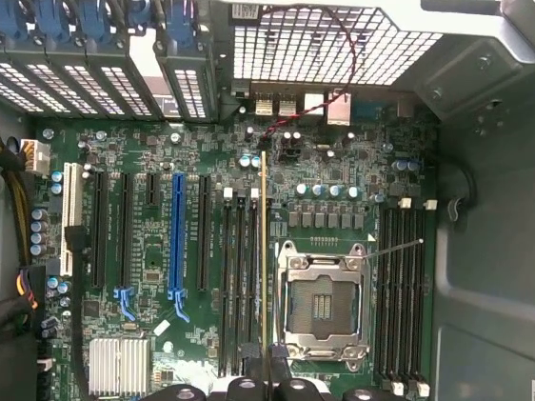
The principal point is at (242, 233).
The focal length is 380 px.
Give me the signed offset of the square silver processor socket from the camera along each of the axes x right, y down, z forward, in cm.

6.3, 5.7, 29.9

